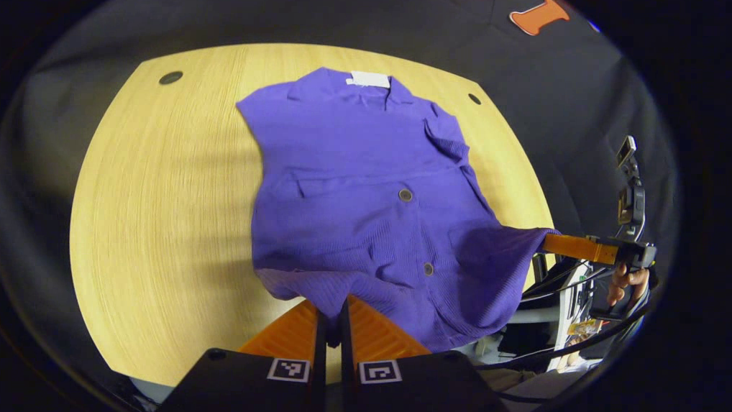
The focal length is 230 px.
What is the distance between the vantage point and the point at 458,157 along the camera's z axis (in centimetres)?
41.4

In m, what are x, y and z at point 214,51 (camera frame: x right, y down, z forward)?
(-0.354, -0.446, 0.348)

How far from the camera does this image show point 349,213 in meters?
0.31

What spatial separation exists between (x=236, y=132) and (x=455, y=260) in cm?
41.6

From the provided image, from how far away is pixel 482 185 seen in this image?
456mm

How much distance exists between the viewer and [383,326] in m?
0.11

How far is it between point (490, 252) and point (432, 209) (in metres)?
0.13

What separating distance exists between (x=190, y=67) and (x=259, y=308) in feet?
1.89

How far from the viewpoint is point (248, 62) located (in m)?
0.37

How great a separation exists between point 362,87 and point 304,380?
1.711 feet

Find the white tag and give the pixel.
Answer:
(370,79)

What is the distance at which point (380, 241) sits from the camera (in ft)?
1.01

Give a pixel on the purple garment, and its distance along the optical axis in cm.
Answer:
(370, 181), 34.0 cm

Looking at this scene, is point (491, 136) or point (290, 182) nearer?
point (290, 182)

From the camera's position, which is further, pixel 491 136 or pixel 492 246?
pixel 491 136

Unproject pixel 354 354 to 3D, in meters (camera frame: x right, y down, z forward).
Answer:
(-0.003, 0.072, 0.079)

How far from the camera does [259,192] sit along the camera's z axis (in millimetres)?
277

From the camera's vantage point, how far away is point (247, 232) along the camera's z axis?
0.851 ft

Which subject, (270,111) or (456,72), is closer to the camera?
(270,111)
